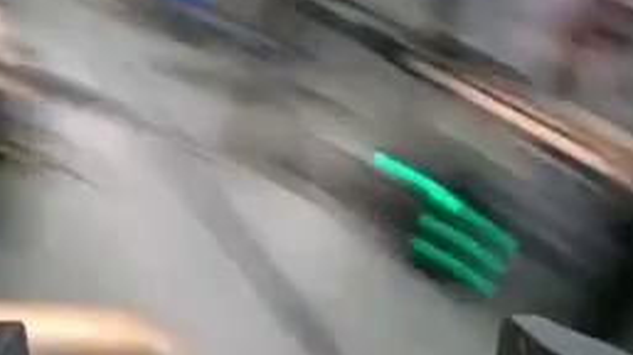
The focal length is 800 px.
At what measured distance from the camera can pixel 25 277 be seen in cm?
267.1

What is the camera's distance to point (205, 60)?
16.156ft

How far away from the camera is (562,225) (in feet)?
11.79

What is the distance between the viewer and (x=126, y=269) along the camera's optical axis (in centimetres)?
299.7

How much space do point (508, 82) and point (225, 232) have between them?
5.488ft

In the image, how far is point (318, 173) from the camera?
182.67 inches

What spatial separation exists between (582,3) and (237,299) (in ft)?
7.49

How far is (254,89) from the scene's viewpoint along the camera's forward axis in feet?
15.75

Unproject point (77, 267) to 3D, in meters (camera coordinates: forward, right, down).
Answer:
(2.863, -0.889, 0.332)

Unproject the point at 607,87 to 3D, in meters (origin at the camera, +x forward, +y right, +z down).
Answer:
(4.072, 1.332, -0.415)

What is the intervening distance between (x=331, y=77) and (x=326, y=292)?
1.61 metres

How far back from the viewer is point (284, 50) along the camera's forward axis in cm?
474.7

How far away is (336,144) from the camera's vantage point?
461.0 centimetres

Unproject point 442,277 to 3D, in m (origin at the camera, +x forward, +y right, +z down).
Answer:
(3.989, 0.583, 0.484)

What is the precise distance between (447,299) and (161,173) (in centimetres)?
150.9

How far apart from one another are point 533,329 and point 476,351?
3.41 meters

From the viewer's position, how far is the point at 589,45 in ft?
13.51

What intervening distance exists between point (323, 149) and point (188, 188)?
976mm
